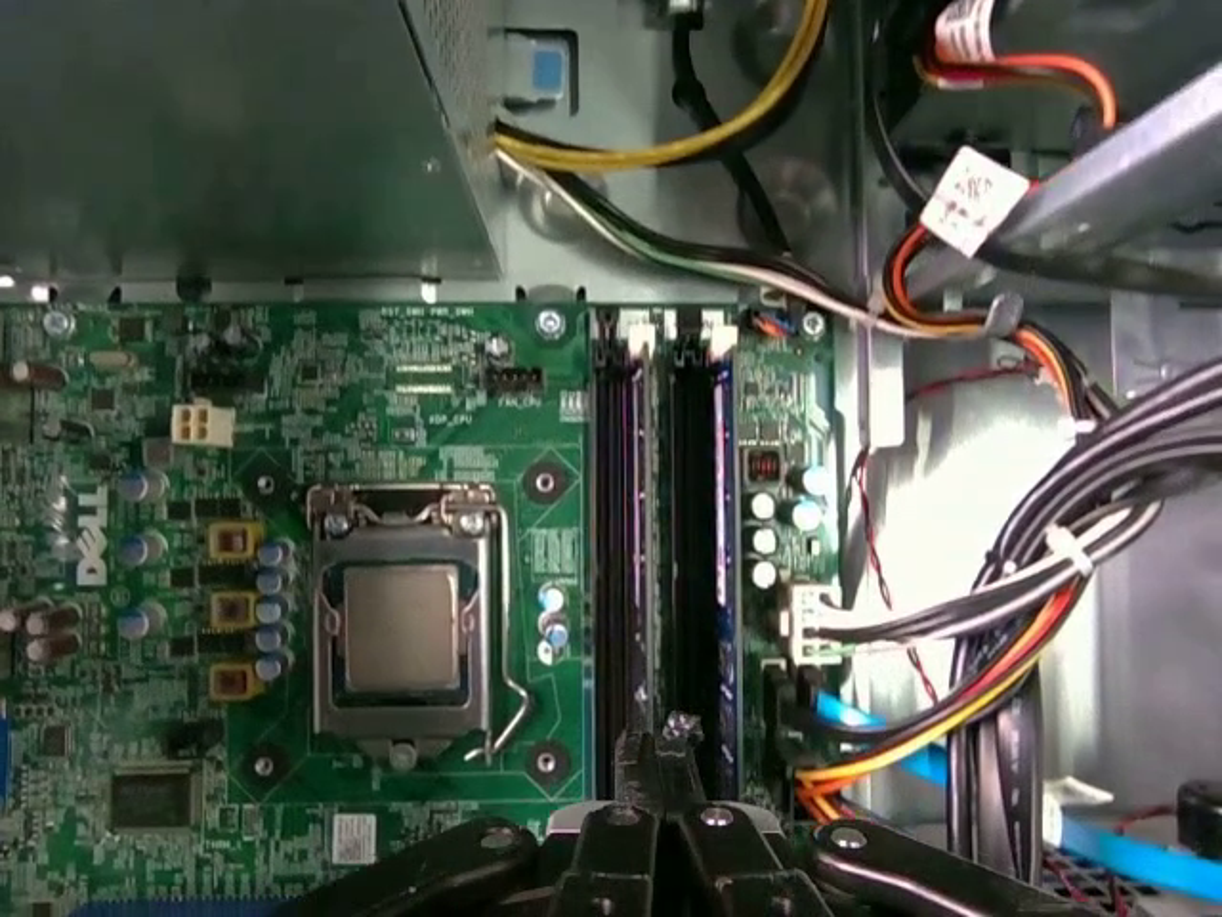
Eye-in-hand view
Question: Which lies at a shorter distance from the camera: the green board @ column 346, row 392 or the white printed label @ column 978, row 191?
Answer: The white printed label.

Question: Determine whether the white printed label @ column 978, row 191 is narrower than 1 in. Yes or no?
Answer: Yes.

